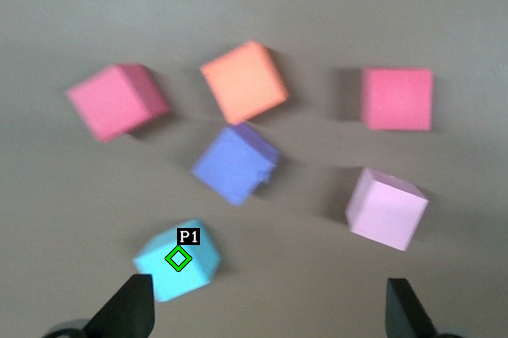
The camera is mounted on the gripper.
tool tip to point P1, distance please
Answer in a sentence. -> The straight-line distance between the gripper tips and point P1 is 29.6 centimeters.
